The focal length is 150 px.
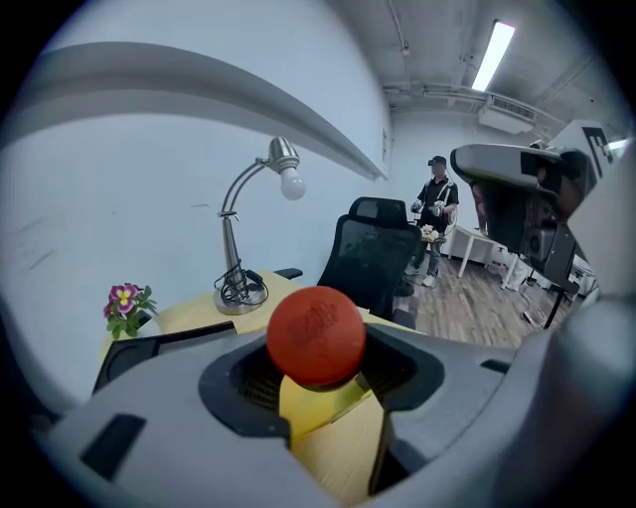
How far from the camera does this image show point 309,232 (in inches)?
47.35

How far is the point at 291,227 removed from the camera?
1.003m

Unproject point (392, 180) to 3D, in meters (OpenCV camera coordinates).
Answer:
(1.664, -1.644, 3.033)

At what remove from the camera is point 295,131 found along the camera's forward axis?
0.791 metres

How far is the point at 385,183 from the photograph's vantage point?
2993 mm

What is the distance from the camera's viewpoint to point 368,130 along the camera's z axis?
1.429 m

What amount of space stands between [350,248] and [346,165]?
3.597 ft

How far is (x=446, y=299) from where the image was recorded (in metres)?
1.416

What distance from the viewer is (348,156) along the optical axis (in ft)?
4.889

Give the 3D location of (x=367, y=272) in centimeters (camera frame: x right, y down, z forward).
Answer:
(27.9, 11.8, 84.0)

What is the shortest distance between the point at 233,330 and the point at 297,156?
36.2cm

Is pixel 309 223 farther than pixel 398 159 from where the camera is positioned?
No

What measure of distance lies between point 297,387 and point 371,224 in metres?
0.893

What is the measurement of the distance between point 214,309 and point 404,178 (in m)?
3.792

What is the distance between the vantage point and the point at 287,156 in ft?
0.806

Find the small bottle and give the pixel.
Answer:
(316,335)

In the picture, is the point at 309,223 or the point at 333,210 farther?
the point at 333,210
